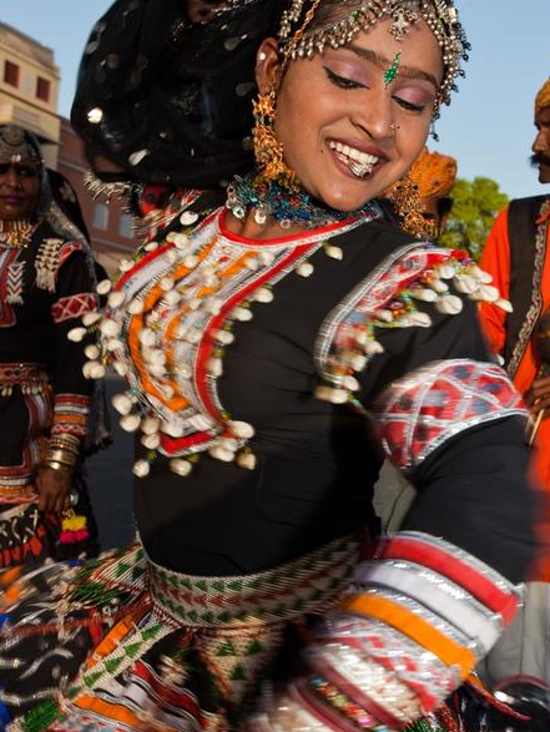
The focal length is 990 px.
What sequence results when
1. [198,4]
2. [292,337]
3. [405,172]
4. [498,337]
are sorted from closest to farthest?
1. [292,337]
2. [405,172]
3. [198,4]
4. [498,337]

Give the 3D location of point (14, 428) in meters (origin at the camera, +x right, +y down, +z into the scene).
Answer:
(-1.12, 0.27, 4.27)

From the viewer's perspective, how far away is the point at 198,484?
1665mm

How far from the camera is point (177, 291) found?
5.83 ft

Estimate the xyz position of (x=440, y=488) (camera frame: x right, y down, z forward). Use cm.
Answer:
(21, 16, 126)

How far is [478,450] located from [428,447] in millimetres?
68

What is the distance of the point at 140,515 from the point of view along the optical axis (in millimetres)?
1792

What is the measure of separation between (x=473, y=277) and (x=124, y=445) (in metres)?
11.5

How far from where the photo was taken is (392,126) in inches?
67.2

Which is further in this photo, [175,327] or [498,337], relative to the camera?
[498,337]

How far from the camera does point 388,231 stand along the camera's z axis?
5.47 ft

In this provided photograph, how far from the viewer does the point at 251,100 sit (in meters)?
2.08

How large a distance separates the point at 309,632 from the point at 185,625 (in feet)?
0.73

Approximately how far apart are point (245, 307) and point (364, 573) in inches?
21.0

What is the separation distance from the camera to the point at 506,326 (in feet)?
12.5

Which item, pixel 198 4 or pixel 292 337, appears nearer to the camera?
pixel 292 337

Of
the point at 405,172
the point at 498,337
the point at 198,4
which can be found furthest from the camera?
the point at 498,337

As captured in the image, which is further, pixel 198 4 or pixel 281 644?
pixel 198 4

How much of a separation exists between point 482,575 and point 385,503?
3195 millimetres

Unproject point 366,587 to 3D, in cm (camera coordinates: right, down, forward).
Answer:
(11, 28, 123)

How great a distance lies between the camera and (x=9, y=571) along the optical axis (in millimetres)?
2004

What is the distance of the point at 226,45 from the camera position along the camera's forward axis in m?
2.06

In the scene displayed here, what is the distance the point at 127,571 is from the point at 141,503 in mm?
174
